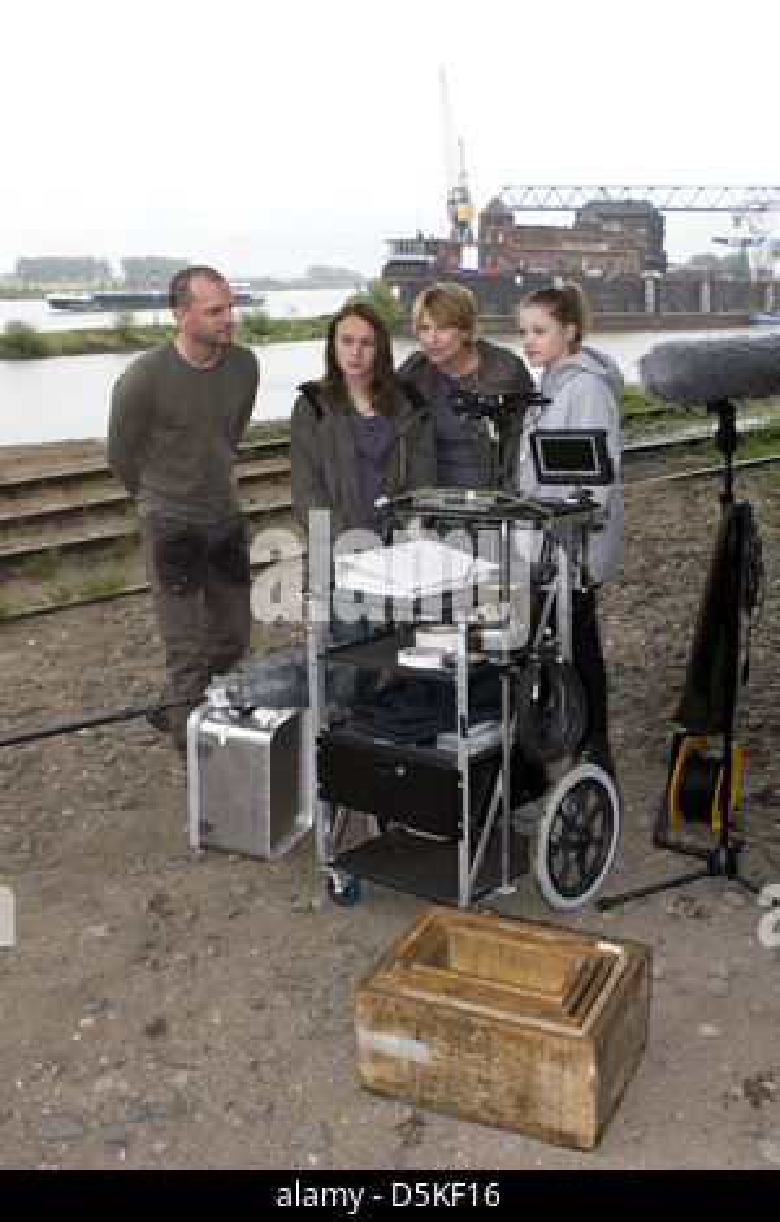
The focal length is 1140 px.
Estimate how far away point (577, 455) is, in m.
3.666
